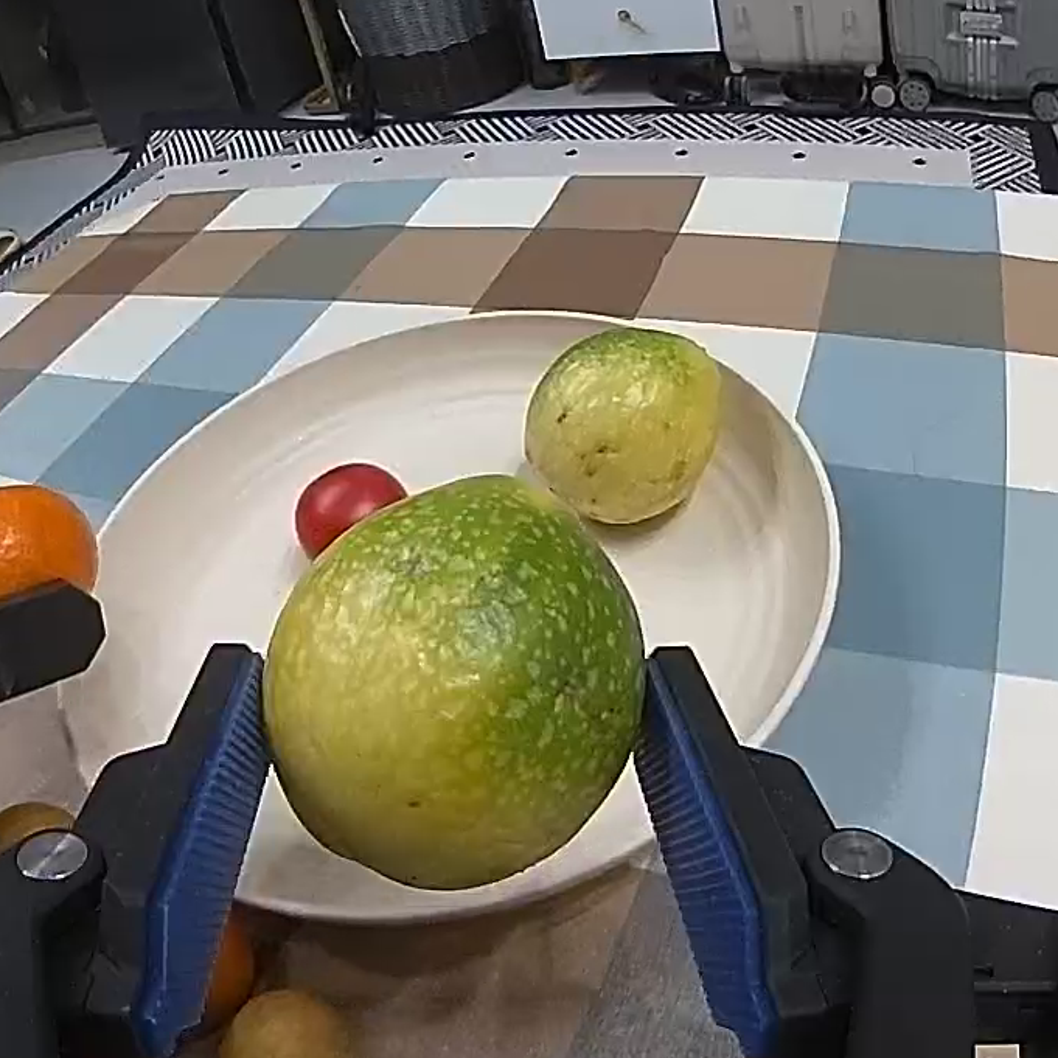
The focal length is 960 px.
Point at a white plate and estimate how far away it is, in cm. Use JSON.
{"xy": [202, 561], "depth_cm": 29.6}
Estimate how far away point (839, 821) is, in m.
0.191
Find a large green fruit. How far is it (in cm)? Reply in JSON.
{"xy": [452, 659], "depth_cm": 10.5}
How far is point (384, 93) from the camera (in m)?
2.091
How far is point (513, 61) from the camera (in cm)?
205.4
